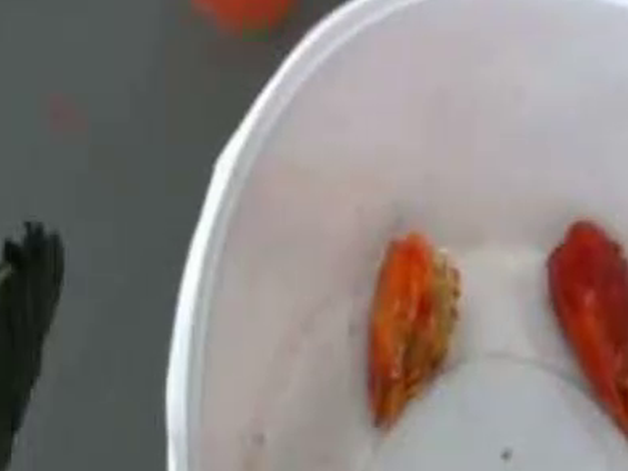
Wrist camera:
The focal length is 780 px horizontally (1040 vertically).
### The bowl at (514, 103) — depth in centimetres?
27.6cm

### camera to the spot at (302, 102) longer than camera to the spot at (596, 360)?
no

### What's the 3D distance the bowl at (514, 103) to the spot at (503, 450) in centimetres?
9.2cm

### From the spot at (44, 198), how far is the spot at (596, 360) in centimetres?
20.7cm

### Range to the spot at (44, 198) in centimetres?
29.1cm

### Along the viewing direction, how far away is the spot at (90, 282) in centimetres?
28.0cm

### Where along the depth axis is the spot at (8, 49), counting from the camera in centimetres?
31.5cm

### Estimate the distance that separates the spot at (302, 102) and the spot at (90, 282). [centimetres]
10.2cm

